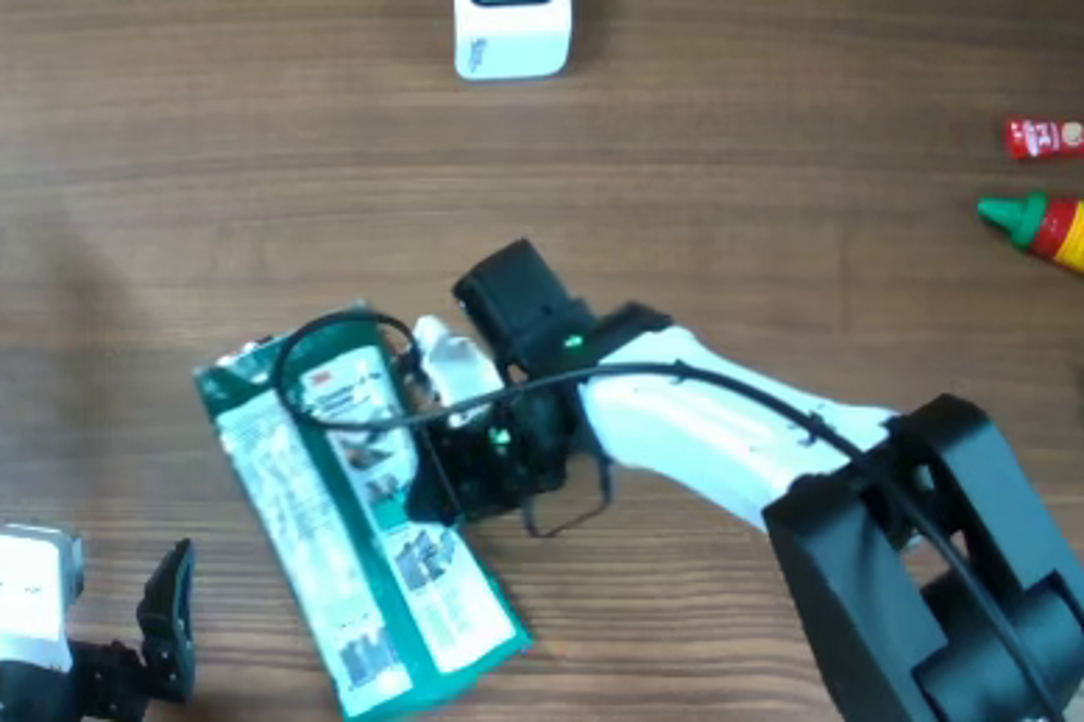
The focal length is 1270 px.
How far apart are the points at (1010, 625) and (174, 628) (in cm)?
39.8
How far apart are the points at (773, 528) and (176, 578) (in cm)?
34.7
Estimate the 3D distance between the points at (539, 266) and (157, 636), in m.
0.300
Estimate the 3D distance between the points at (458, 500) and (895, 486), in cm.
32.9
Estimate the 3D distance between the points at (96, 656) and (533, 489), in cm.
31.4
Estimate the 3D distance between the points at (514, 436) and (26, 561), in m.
0.301
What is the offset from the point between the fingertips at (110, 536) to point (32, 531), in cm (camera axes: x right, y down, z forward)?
-4.8, -0.3, 0.6
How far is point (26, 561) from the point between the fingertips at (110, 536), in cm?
5.3
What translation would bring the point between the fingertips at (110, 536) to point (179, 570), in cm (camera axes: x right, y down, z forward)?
4.7, 1.5, -3.8
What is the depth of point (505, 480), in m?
0.800
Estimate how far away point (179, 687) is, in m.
0.699
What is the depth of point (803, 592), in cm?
49.0
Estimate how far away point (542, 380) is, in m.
0.687
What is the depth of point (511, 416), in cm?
78.6
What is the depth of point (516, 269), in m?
0.738
